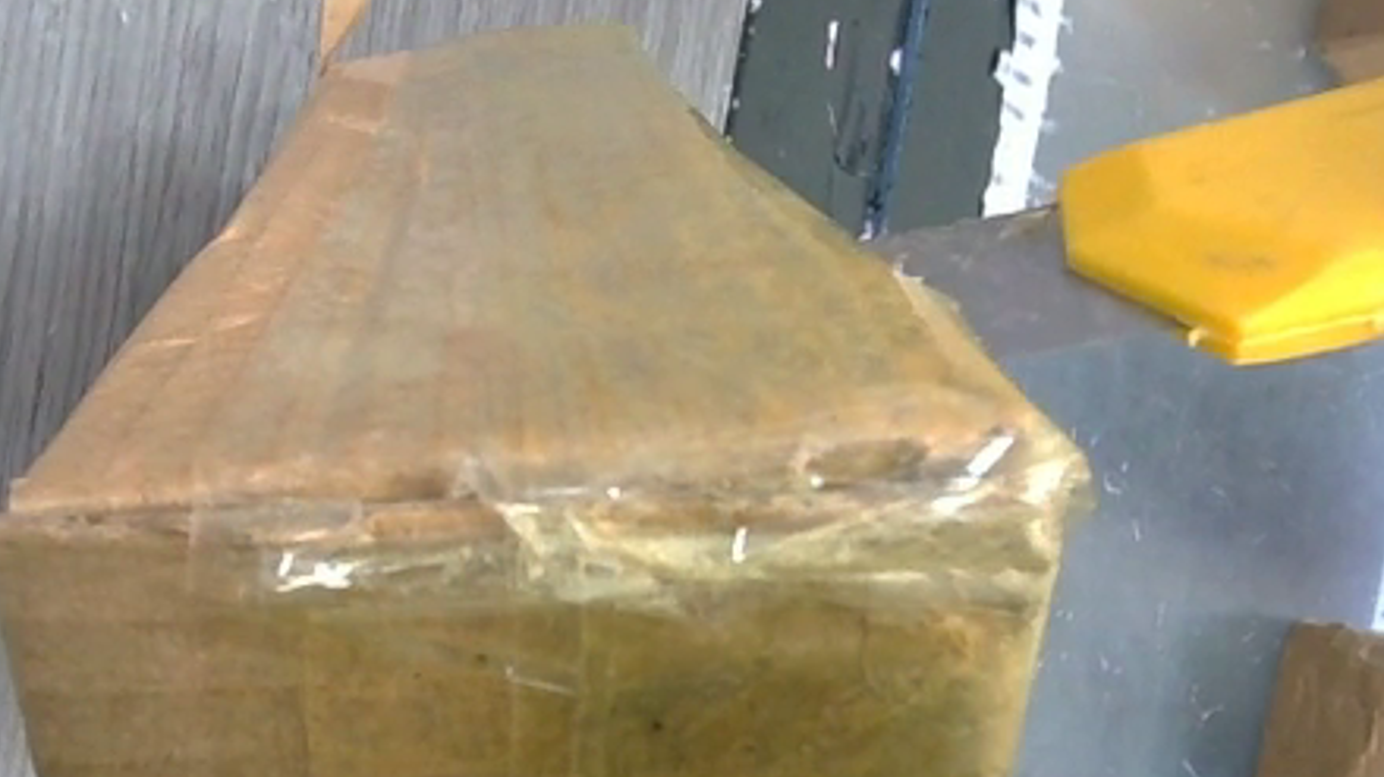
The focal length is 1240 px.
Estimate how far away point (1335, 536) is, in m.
0.565
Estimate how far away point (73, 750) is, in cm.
6.0
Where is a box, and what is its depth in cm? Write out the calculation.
Pixel: (520, 592)
Edge pixels: (12, 660), (1034, 649)
Size in the image = sqrt((1034 - 12)**2 + (660 - 649)**2) = 1022 px
Physical size ~ 5.0 cm
Distance = focal length * physical size / size in the image = 1240 * 5.0 / 1022 = 6.1 cm
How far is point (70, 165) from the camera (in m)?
0.233
